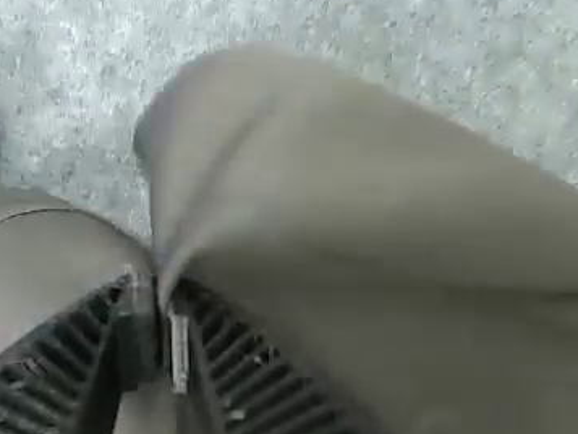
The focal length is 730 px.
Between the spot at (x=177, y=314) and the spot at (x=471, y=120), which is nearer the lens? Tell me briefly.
Pretty sure it's the spot at (x=177, y=314).

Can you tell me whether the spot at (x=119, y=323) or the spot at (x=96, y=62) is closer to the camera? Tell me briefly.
Going with the spot at (x=119, y=323).

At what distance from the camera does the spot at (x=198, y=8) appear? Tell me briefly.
Depth: 212 mm.

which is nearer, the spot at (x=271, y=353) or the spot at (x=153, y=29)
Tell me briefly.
The spot at (x=271, y=353) is nearer the lens.

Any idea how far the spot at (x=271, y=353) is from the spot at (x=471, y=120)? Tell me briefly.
They're about 149 mm apart.

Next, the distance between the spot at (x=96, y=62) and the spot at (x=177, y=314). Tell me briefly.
They're about 112 mm apart.

